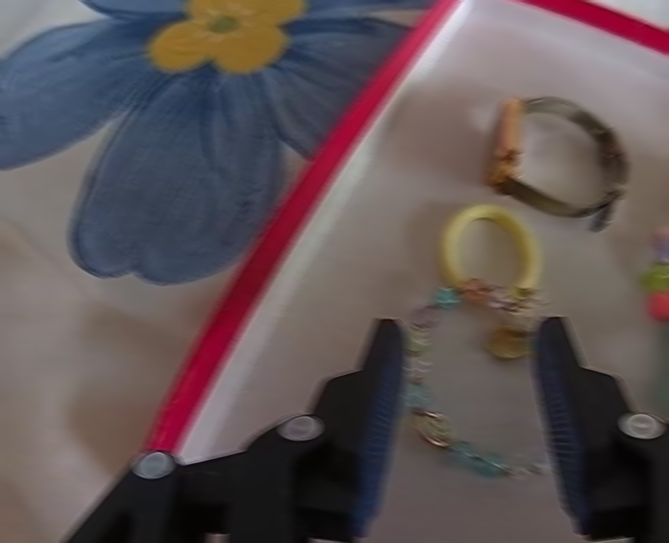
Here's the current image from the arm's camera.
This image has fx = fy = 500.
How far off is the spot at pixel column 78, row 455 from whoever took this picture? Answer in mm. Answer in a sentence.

I'd estimate 146 mm.

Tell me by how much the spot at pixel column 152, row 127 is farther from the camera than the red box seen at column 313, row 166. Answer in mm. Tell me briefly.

40 mm farther.

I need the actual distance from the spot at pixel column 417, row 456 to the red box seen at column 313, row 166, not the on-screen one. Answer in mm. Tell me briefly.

100 mm

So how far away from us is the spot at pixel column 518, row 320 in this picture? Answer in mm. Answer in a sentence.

It's 163 mm away.

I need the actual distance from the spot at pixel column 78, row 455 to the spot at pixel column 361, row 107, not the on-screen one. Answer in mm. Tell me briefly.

Approximately 163 mm.

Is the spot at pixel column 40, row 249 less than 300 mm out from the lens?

Yep.

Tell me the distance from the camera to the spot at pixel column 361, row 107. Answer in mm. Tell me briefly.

Estimated at 184 mm.

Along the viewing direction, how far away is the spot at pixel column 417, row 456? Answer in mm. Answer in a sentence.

That's 147 mm.

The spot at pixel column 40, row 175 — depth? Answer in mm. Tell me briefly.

Approximately 201 mm.

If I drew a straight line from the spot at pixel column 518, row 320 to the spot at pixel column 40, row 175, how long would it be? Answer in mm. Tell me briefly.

Just about 211 mm.

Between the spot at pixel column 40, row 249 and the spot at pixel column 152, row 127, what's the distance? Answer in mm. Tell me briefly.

Roughly 73 mm.

